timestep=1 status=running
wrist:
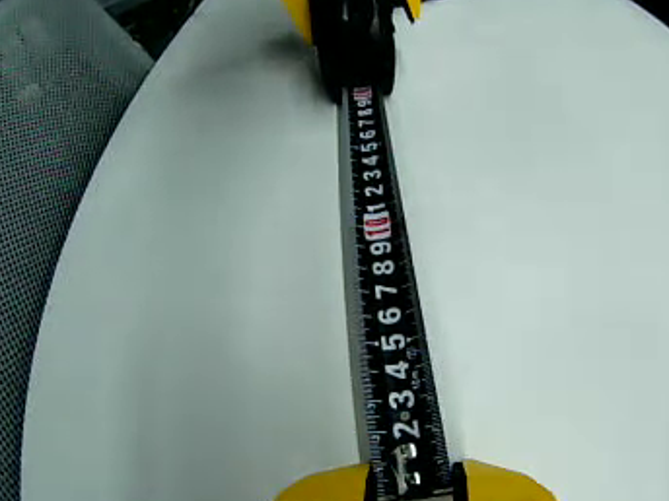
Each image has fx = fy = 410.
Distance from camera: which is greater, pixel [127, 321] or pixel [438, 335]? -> Pixel [127, 321] is more distant.
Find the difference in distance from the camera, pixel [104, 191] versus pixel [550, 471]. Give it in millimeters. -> Depth difference is 128 mm.
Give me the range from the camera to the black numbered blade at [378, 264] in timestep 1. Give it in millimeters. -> 160 mm from the camera.
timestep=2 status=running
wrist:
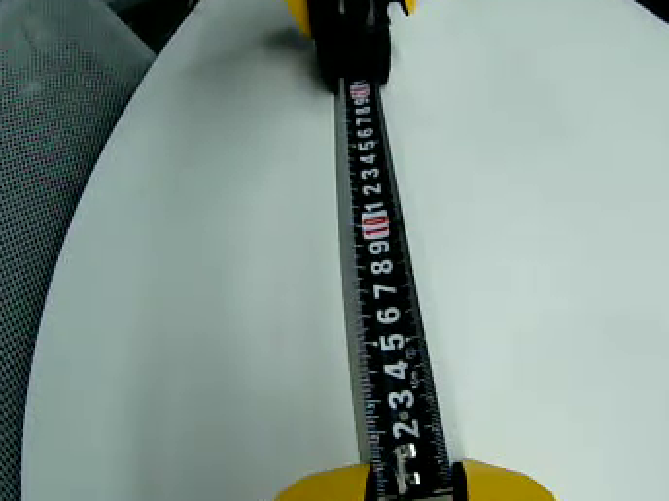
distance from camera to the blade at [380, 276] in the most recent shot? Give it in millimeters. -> 155 mm or so.
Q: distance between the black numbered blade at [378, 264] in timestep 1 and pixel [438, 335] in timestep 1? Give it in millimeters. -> About 36 mm apart.
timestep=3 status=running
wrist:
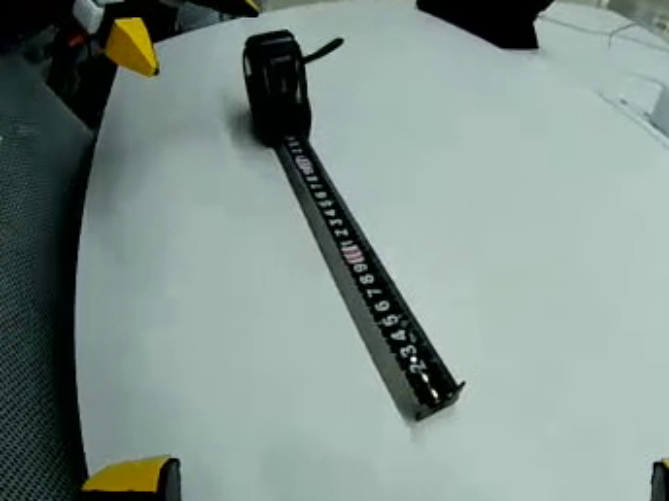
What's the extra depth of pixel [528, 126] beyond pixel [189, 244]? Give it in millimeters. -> Roughly 61 mm.
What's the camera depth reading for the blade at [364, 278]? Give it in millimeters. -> Maybe 233 mm.
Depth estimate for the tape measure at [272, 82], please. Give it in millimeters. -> That's 315 mm.
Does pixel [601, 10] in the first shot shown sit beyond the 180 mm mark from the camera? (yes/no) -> yes
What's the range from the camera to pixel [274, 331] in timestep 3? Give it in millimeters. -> It's 224 mm away.
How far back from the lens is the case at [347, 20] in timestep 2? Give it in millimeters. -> About 212 mm from the camera.
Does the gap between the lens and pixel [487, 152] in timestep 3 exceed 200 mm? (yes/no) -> yes
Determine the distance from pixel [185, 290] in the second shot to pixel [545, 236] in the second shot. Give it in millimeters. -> ~163 mm
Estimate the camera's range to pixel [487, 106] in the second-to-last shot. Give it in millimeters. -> 211 mm or so.
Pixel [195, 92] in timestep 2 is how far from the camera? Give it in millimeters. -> 280 mm or so.
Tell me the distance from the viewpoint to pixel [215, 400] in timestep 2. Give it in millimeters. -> It's roughly 151 mm from the lens.
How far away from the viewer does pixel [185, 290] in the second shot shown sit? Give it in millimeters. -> Pixel [185, 290] in the second shot shown sits about 182 mm away.
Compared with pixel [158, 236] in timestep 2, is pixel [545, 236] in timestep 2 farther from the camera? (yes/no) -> no
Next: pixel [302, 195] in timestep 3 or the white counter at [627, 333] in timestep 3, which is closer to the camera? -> The white counter at [627, 333] in timestep 3 is closest.
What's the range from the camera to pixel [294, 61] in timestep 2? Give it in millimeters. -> 273 mm from the camera.
